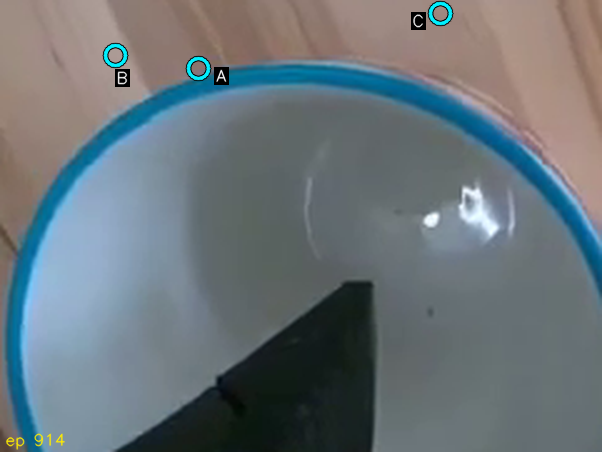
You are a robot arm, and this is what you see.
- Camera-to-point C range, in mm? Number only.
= 194
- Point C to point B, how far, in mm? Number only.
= 86
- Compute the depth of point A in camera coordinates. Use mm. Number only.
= 215
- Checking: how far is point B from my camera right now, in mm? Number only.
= 220
